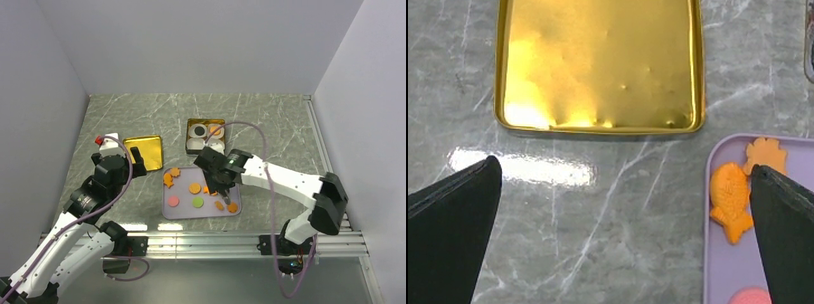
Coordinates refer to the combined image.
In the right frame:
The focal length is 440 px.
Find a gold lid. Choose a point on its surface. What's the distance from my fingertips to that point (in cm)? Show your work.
Where the fingertips would meet: pixel (623, 172), depth ≈ 14.9 cm
Gold lid: pixel (598, 38), depth ≈ 39.0 cm
Forward = object depth − fingertip depth = 39.0 − 14.9 = 24.1 cm
Right of the fingertips ≈ -3.2 cm
Down from the fingertips ≈ -9.0 cm
Straight-line distance = √(forward² + right² + down²) = √(24.1² + (-3.2)² + (-9.0)²) = 25.9 cm
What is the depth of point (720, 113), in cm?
38.9
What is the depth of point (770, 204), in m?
0.12
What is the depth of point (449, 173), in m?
0.34
